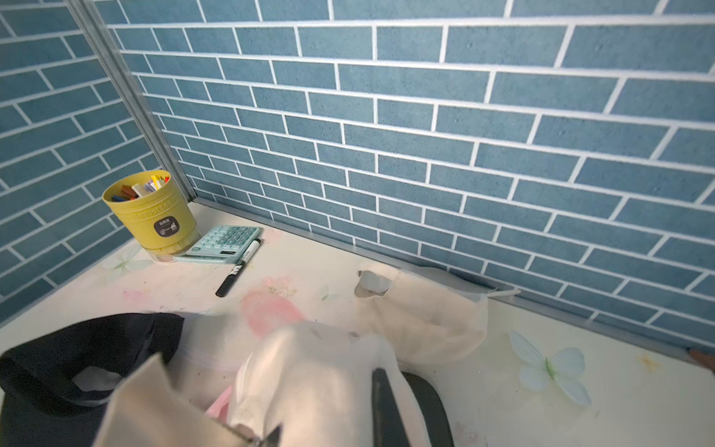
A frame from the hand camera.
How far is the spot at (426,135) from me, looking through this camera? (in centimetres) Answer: About 39.8 centimetres.
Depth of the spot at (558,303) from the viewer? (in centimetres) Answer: Roughly 45.9 centimetres.
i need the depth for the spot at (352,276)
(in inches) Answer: About 21.1 inches from the camera.
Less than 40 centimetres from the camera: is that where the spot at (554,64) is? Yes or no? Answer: yes
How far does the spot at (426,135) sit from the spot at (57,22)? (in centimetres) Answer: I get 75.2 centimetres.
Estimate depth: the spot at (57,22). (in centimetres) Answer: 53.8 centimetres, roughly.
